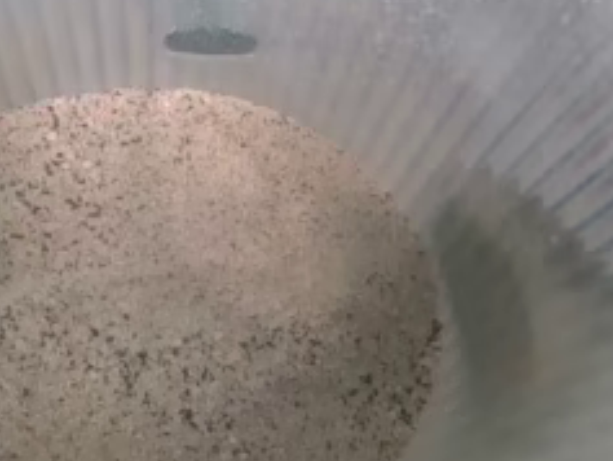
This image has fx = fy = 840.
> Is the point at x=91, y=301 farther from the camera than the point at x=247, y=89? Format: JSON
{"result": false}
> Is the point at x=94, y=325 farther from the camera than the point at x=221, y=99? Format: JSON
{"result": false}
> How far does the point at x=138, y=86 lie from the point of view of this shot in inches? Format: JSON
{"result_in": 6.1}
